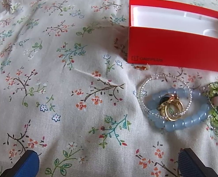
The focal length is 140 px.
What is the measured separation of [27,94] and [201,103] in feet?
0.72

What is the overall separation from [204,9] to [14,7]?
48.4cm

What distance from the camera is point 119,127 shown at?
0.541 ft

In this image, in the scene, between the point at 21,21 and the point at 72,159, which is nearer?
the point at 72,159

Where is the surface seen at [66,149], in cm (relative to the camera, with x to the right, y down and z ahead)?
(-4.3, 6.0, 15.2)

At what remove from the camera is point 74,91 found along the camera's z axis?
0.624 feet

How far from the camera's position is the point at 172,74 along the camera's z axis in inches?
7.98

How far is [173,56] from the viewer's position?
0.20 m

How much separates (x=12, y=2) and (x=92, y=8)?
29.6 cm

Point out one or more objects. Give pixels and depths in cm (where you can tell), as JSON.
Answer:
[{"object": "blue bead bracelet", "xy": [178, 123]}, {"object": "open red box", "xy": [186, 53], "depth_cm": 18.9}, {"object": "clear bead ring", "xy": [165, 80]}, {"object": "small gold earring", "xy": [143, 66], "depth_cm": 21.3}]

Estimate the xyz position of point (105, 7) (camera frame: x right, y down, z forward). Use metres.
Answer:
(-0.007, -0.160, 0.293)

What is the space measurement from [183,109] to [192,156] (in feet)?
0.32

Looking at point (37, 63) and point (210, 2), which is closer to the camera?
point (37, 63)

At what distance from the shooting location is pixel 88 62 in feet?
0.70

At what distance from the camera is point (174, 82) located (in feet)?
0.65

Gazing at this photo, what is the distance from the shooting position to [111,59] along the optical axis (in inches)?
8.38

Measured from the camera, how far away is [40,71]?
215 millimetres

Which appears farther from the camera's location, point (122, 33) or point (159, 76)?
point (122, 33)
